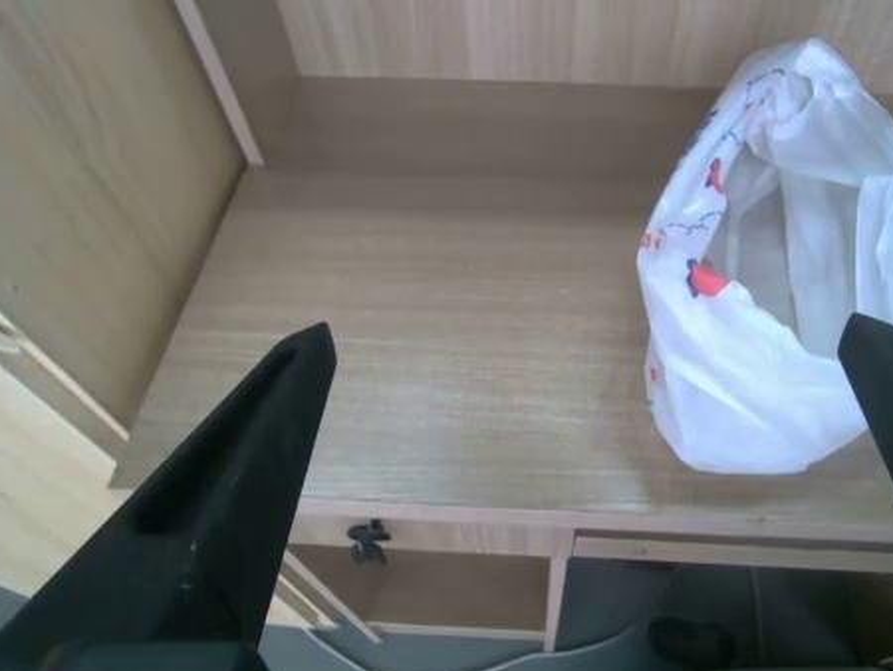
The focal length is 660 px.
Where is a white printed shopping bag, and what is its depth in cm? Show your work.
Location: (784, 298)
Edge pixels: (729, 83), (827, 456)
Size in the image = √((827 − 729)² + (456 − 83)²) = 386 px
Real size ≈ 28.1 cm
Distance from the camera = focal length × real size ÷ size in the image = 660 × 28.1 ÷ 386 = 48.0 cm
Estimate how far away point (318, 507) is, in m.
0.45
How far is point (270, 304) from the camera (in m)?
0.53
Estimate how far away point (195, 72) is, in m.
0.54
